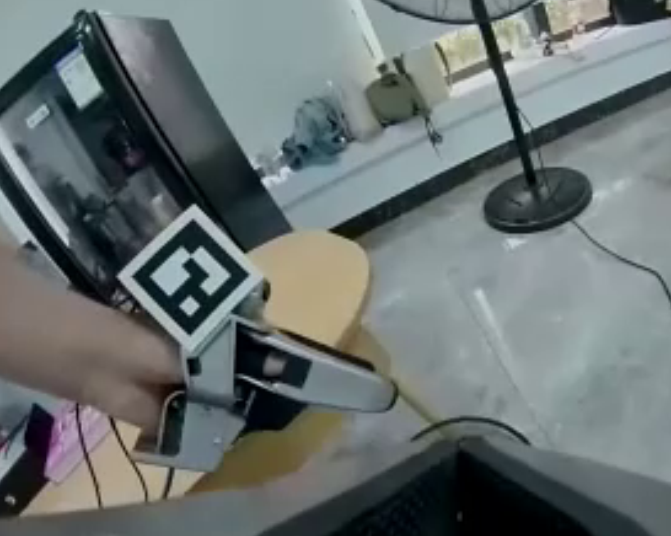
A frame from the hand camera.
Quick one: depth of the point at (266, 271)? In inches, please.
29.0 inches
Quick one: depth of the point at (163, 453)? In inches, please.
9.3 inches
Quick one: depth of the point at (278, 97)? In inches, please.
64.4 inches
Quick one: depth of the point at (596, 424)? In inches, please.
22.4 inches
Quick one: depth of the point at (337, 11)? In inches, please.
57.2 inches
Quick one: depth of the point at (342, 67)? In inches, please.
62.1 inches
